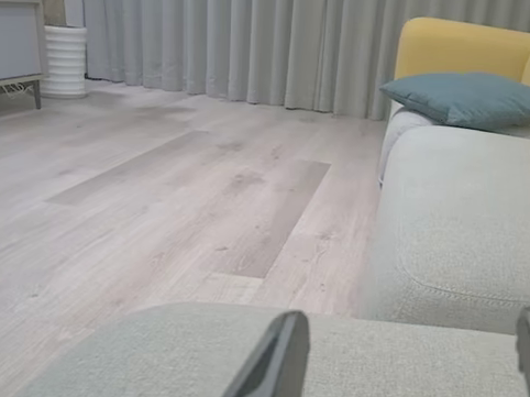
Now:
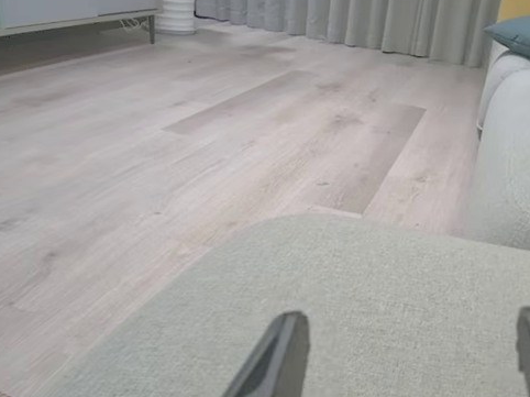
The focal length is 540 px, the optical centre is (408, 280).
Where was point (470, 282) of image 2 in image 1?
[338, 374]
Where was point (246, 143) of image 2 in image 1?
[139, 211]
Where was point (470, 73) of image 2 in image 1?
[373, 126]
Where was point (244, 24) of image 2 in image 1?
[140, 85]
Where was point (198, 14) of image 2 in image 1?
[90, 77]
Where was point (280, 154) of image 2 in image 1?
[176, 220]
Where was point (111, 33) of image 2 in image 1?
out of view
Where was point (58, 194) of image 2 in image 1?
out of view
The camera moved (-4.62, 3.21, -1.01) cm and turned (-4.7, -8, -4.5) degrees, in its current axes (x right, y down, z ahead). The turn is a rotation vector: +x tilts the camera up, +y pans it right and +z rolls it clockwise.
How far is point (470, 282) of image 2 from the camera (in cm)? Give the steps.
Match in image 1: (338, 374)
Lens distortion: small
Corrected for the turn = (338, 374) rotated by (4.7, 8, 4.5) degrees = (409, 326)
Parallax in x = 409 - 470 = -61 px
Pixels from centre = 409 - 408 = 1 px
Depth = (focal length * move right - pixels from centre * move ahead) / parallax = (540 * (-4.62) - 1 * (-1.01)) / (-61) = (-2494.8 - (-1.01)) / (-61) = -2493.79 / (-61) = 40.9 cm
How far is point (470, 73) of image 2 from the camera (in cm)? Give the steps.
Match in image 1: (373, 126)
Lens distortion: small
Corrected for the turn = (373, 126) rotated by (4.7, 8, 4.5) degrees = (463, 77)
Parallax in x = 463 - 470 = -7 px, too small to triangulate
Depth: about 335.9 cm
